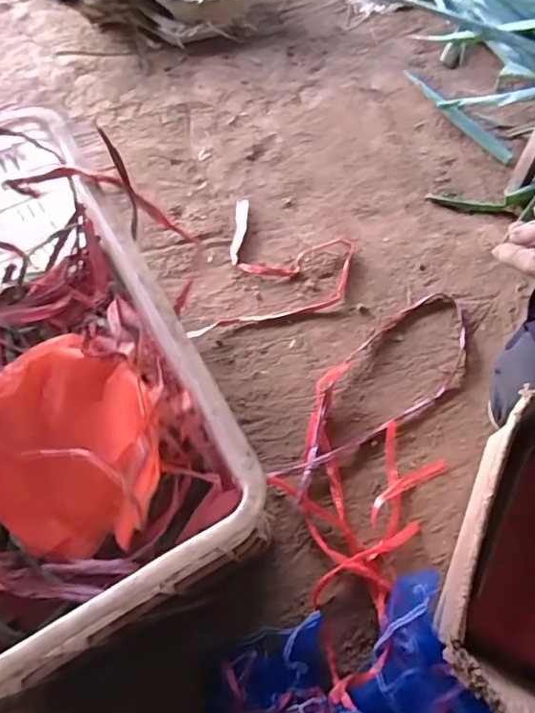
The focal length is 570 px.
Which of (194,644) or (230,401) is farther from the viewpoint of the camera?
(230,401)

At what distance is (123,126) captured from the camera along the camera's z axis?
1117 mm

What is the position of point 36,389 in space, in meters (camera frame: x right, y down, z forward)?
(-0.274, 0.040, 0.733)

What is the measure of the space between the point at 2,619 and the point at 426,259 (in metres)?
0.783

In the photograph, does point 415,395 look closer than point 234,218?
Yes

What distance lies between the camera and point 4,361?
834 millimetres

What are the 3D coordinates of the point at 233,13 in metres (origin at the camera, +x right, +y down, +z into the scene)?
(-0.058, -0.719, 1.199)

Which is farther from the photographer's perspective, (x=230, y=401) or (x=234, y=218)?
(x=234, y=218)

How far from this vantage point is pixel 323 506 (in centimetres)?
79.6

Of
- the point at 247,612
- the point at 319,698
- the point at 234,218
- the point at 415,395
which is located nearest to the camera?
the point at 319,698

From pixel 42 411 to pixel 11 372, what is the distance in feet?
0.351

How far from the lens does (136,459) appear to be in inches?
24.17

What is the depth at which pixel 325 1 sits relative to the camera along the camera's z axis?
4.124ft

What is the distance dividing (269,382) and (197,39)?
30.26 inches

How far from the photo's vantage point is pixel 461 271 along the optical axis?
3.068 ft

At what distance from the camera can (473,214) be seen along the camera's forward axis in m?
0.994

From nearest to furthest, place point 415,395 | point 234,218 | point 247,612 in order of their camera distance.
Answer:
1. point 247,612
2. point 415,395
3. point 234,218

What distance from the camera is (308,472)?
80.5cm

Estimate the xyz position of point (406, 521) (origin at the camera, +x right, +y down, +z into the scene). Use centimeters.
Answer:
(20.2, 23.0, 78.6)

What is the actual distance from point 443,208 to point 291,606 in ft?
2.308

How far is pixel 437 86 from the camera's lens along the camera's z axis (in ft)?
3.717

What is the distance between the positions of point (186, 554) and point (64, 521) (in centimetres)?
28.9

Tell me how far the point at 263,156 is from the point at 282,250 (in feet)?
0.681
